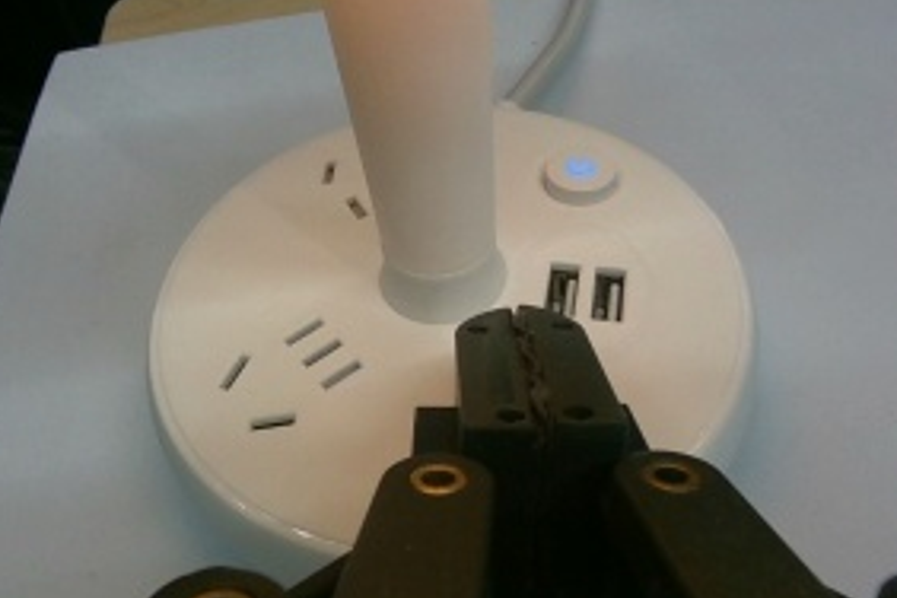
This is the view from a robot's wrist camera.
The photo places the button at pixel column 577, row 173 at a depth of fifteen centimetres.
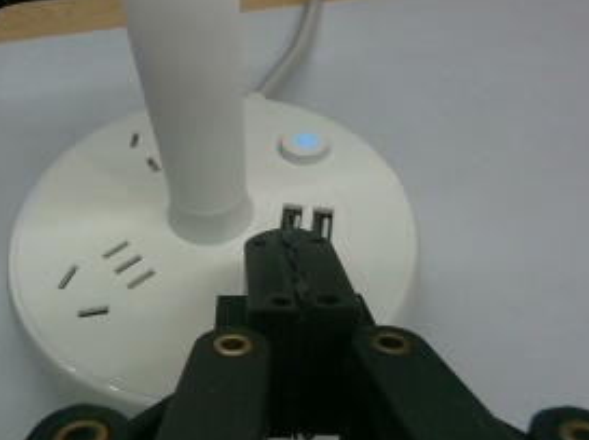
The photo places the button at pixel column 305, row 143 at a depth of fifteen centimetres.
